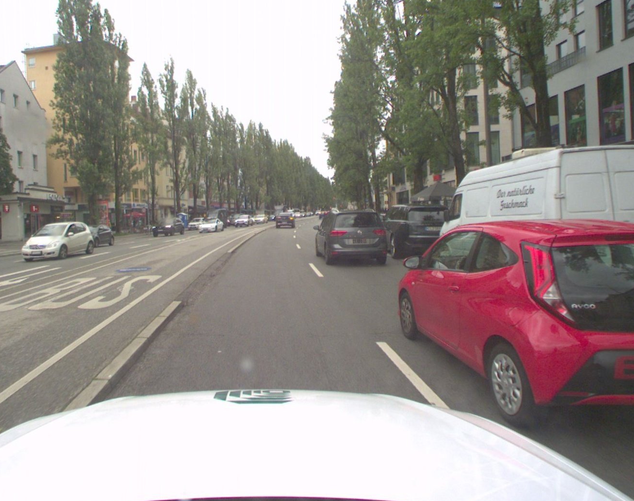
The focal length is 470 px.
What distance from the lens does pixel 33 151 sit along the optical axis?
51.6 meters

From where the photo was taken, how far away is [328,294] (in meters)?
9.05

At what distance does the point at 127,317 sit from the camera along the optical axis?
21.2 ft

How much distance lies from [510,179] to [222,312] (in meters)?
6.04

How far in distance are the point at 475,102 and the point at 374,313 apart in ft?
97.2

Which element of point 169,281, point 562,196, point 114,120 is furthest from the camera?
point 114,120

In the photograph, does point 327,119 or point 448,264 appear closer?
point 448,264

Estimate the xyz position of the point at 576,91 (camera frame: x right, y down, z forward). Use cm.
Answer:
(1468, -916, 2908)

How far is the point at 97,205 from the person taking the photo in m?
43.9

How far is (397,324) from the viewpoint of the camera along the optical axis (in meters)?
6.72

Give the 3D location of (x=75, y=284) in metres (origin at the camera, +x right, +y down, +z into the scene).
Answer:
(-5.34, 0.76, 9.70)

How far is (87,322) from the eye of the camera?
621 centimetres

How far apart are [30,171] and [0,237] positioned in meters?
9.77

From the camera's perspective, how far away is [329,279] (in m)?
11.1

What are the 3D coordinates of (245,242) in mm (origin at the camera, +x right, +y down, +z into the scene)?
(-3973, -444, 24606)

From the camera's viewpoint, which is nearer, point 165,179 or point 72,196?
point 72,196

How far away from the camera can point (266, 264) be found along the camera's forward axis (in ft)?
45.9

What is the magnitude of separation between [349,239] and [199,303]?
6324 mm

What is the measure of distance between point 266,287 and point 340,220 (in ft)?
14.8

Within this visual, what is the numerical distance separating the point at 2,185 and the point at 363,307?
45.1m

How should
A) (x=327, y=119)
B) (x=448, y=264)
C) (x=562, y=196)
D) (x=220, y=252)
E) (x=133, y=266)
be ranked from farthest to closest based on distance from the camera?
(x=327, y=119), (x=220, y=252), (x=133, y=266), (x=562, y=196), (x=448, y=264)

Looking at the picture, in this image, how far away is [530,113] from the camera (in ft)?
59.6

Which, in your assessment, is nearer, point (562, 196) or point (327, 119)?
point (562, 196)
